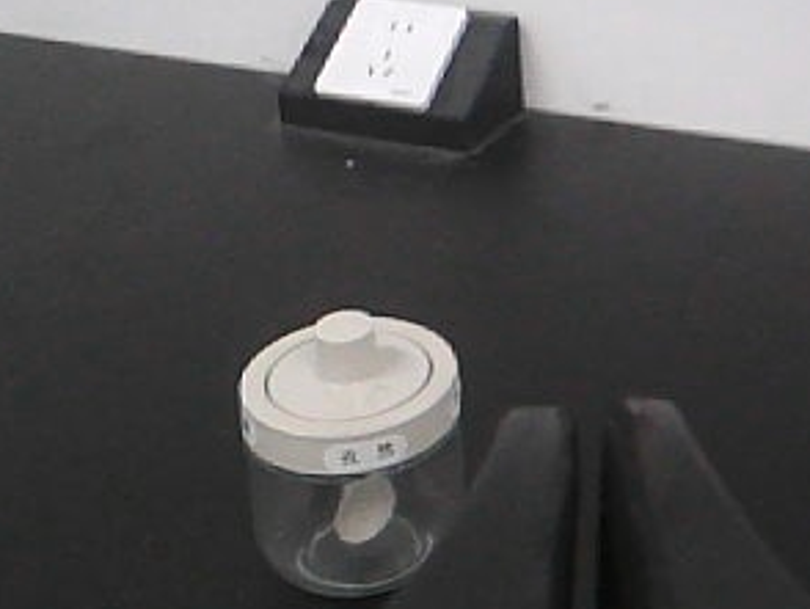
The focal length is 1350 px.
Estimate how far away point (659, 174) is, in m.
0.849
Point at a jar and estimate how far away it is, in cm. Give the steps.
Location: (345, 400)
Endpoints: (345, 312), (360, 592)
Apparent span = √((360 - 345)² + (592 - 312)²) = 280 px
Real span ≈ 10.5 cm
Distance from the camera = focal length · real span / apparent span = 1350 · 10.5 / 280 = 50.6 cm
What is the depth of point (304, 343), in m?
0.522
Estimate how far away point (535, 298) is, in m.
0.711
